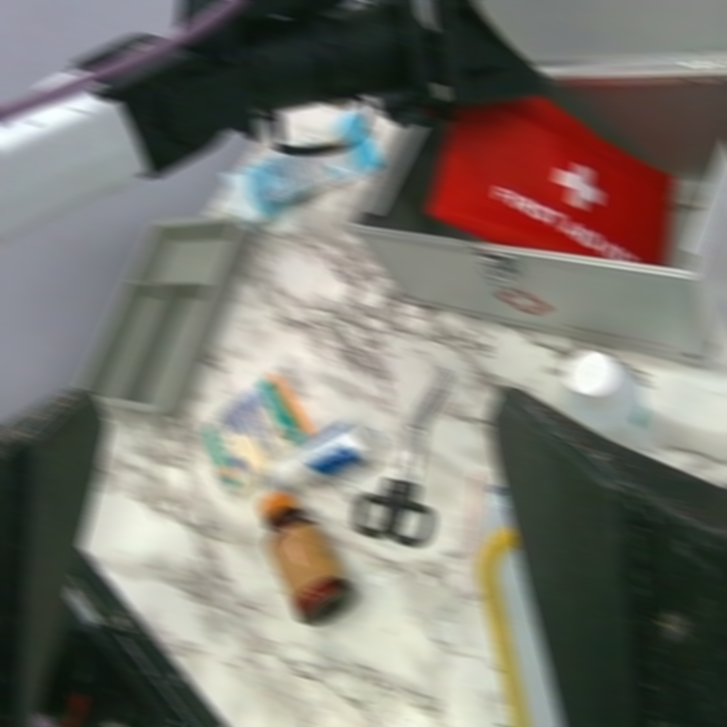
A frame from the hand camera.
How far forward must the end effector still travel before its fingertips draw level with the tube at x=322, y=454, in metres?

0.190m more.

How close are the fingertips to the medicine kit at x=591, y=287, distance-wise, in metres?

Around 0.345m to the medicine kit at x=591, y=287.

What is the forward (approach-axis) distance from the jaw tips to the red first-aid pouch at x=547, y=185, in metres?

Approximately 0.294m.

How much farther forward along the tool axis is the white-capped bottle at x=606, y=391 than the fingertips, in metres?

Around 0.138m to go.

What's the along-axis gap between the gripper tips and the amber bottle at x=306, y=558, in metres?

0.105m or so.

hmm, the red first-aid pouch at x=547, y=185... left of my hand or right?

Confirmed: right.

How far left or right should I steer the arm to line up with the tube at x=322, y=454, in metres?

Around 0.009m right.

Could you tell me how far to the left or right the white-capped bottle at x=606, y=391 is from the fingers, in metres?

0.174m right.

